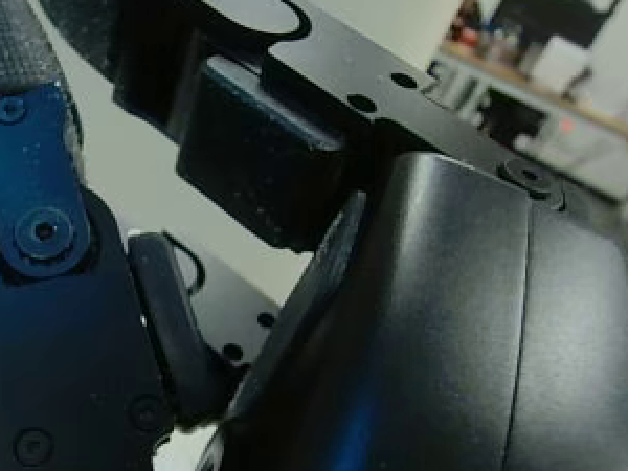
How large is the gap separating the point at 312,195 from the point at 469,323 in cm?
3.1

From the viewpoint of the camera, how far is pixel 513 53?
3238mm

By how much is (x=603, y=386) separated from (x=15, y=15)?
8.7 centimetres

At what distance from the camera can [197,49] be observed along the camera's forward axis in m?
0.092

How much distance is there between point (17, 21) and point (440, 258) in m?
0.066

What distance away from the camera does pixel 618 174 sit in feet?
10.613

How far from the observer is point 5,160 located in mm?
74

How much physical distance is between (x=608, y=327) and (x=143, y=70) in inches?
2.76

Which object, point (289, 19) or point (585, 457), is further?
point (289, 19)

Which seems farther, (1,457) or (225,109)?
(225,109)

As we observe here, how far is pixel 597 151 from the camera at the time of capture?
3264mm

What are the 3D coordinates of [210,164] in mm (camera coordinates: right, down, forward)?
(-15, -10, 91)

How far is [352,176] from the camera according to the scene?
0.089 meters

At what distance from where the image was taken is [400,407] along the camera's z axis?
56mm

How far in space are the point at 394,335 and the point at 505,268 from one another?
18 mm

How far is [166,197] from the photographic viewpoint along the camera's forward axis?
222mm

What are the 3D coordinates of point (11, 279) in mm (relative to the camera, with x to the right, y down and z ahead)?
(-36, 5, 70)

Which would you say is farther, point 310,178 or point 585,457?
point 310,178

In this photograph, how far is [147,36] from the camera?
3.65 inches

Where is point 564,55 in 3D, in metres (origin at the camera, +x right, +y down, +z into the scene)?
(1.069, -0.774, 3.074)
